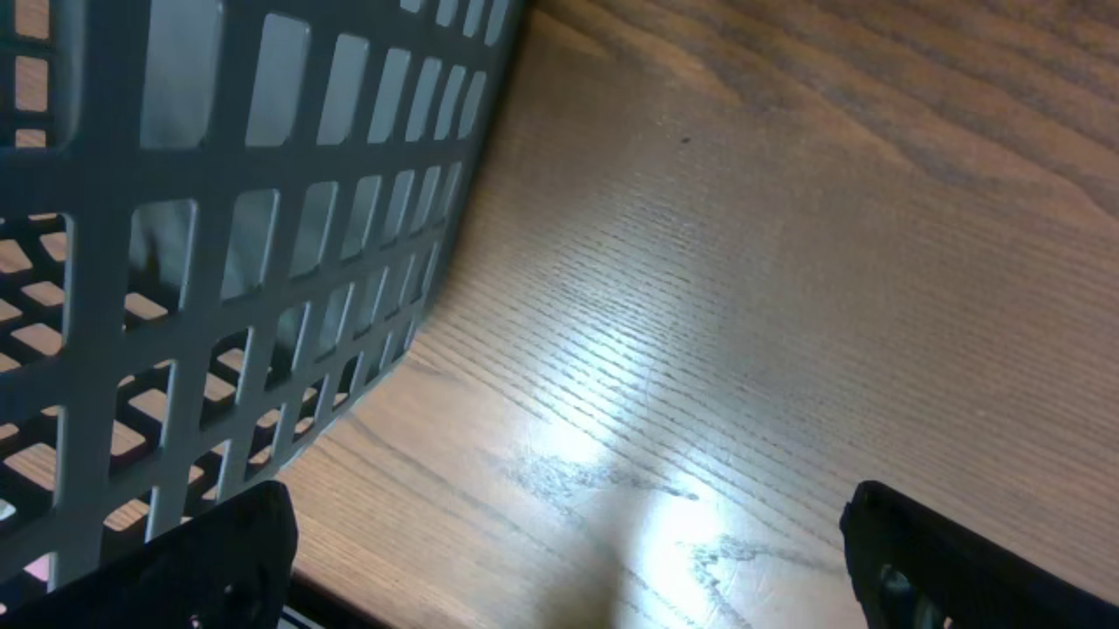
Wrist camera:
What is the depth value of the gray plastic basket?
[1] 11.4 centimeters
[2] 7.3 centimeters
[1] 11.4 centimeters
